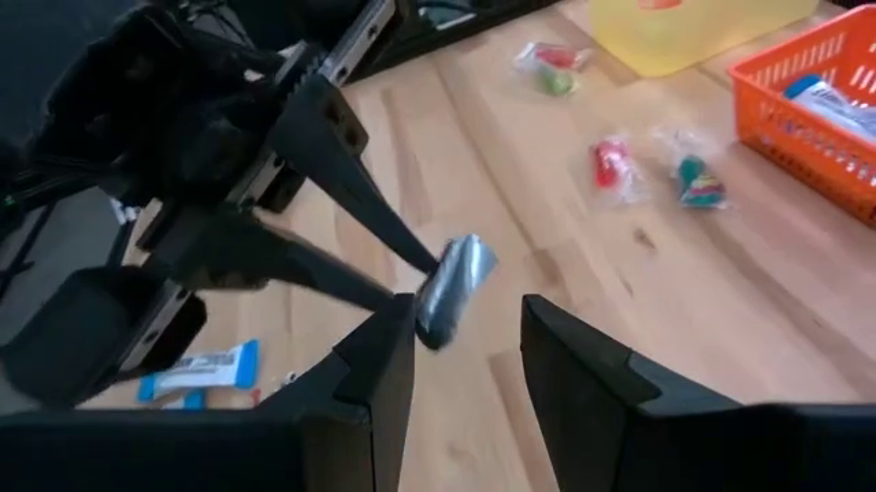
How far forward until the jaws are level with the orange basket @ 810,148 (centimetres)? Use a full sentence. Measured along the approach axis, the fingertips are short of the orange basket @ 810,148 by 17.9 cm.
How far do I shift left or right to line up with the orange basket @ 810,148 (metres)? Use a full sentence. The lateral move that lines the hand up with the orange basket @ 810,148 is 0.218 m right.
